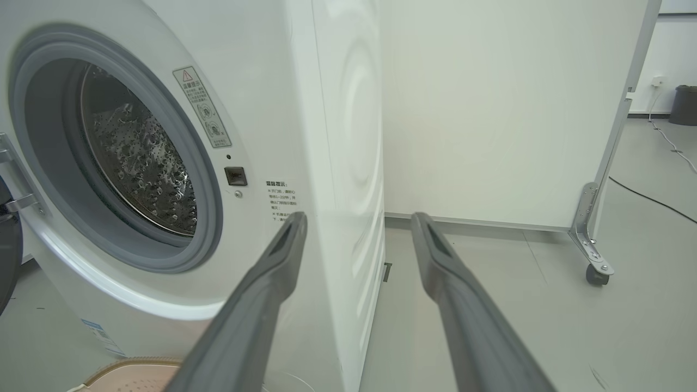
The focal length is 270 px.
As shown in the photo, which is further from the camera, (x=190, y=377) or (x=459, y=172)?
(x=459, y=172)

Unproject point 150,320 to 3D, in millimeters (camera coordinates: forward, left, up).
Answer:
(433, 322, -177)

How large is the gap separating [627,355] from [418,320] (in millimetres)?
420

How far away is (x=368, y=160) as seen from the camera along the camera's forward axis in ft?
1.579

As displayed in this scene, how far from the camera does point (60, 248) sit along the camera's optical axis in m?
0.420

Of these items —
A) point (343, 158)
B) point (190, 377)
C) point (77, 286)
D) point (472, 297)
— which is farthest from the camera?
point (77, 286)

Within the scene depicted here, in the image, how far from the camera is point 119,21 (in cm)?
22.4

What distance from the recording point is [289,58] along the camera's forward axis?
0.194m

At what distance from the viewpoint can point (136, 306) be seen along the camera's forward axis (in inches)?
16.54

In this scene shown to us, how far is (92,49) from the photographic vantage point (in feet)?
0.797

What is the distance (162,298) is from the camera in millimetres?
419

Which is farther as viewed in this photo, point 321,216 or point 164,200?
point 164,200

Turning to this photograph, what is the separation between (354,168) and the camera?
0.382 m

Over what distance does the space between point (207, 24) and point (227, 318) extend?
0.225 m

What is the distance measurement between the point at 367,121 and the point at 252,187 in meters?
0.254

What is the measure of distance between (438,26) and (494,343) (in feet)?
2.567

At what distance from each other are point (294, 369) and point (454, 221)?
0.667m

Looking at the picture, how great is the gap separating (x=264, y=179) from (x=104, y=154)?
420 millimetres

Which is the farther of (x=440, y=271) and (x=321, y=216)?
(x=321, y=216)

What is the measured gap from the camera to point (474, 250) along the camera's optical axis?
2.737ft

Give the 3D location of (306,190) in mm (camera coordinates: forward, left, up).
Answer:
(242, 36, 22)

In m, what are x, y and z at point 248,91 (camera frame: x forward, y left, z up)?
(0.211, 0.077, 0.097)

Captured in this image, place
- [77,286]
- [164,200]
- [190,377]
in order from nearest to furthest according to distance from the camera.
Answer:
[190,377] < [77,286] < [164,200]
